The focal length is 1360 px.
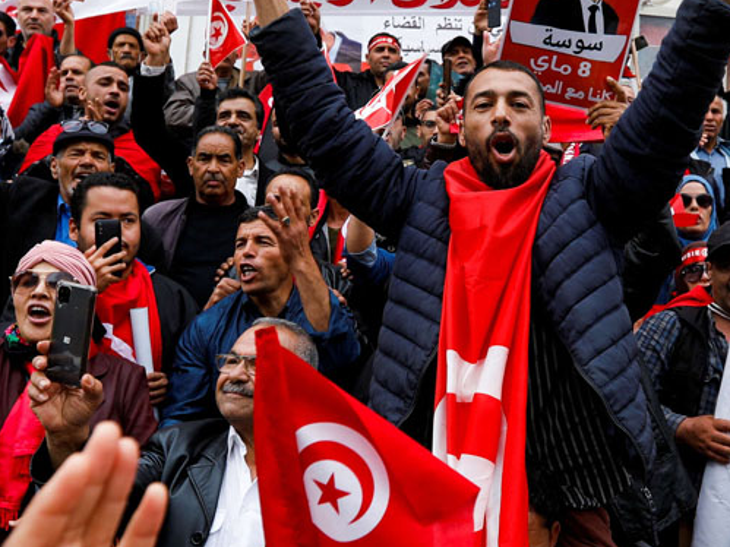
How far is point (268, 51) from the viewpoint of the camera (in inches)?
128

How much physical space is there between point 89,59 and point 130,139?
4.04ft

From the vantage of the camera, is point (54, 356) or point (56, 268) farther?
point (56, 268)

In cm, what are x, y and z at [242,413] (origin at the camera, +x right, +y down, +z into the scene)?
(-30, 35, 346)

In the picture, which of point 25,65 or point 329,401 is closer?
point 329,401

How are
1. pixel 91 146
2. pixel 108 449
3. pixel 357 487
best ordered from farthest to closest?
1. pixel 91 146
2. pixel 357 487
3. pixel 108 449

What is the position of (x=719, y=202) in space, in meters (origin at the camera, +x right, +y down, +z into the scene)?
(1.58, -0.32, 5.98)

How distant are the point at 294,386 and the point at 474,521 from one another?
0.46m

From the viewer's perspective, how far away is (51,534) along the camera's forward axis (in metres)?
1.04

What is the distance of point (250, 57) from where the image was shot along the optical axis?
8094mm

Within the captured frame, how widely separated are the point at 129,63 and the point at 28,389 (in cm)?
429

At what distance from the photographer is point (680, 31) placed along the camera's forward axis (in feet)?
9.53

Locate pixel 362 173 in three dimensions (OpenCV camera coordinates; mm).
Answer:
(-6, -235, 3200)

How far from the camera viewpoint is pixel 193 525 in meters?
3.32

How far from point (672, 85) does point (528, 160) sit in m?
0.39

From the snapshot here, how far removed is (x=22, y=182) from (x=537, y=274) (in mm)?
2844

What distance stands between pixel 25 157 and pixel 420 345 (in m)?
4.01

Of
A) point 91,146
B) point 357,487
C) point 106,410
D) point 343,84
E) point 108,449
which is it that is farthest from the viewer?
point 343,84

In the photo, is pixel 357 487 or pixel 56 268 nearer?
pixel 357 487

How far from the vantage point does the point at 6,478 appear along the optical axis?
348 cm

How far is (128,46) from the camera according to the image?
7.45 metres

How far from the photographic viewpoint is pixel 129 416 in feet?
12.3

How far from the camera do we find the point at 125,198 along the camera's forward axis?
471 centimetres
